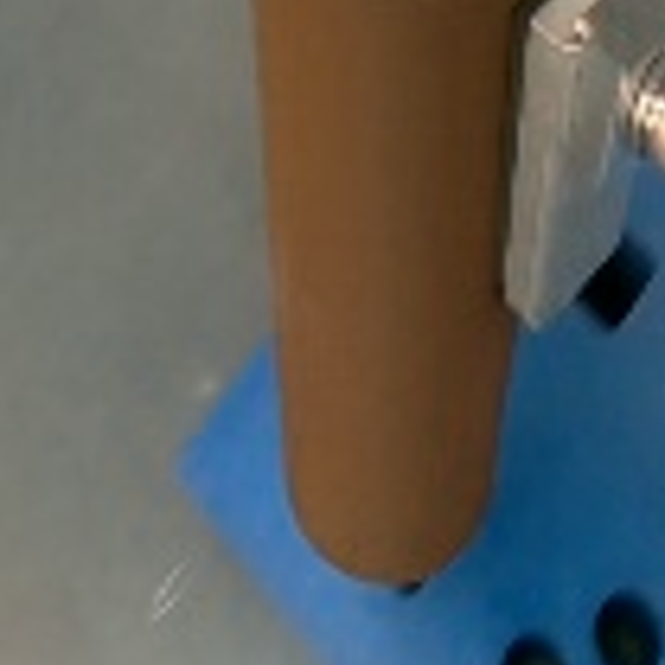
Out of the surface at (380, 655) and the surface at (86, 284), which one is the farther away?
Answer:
the surface at (86, 284)
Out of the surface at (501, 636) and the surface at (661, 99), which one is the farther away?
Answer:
the surface at (501, 636)
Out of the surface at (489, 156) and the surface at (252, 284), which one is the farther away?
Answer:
the surface at (252, 284)
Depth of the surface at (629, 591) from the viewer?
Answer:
0.265 m
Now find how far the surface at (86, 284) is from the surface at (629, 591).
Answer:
0.215 m
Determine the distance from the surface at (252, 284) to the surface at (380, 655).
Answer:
0.129 m
